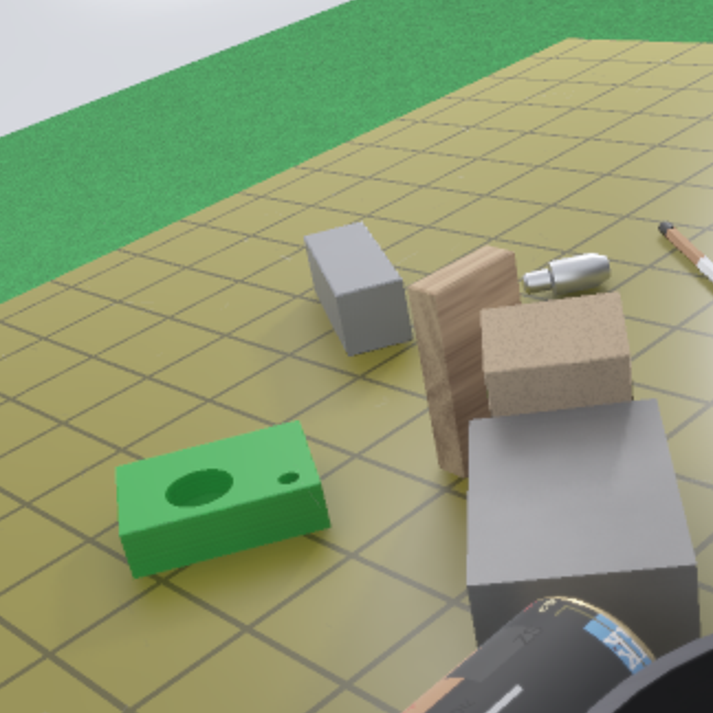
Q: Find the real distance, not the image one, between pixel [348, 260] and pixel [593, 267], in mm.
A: 120
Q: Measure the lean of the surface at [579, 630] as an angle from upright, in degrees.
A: 78
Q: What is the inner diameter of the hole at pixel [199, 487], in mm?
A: 28
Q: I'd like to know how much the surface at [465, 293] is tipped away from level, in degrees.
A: 89
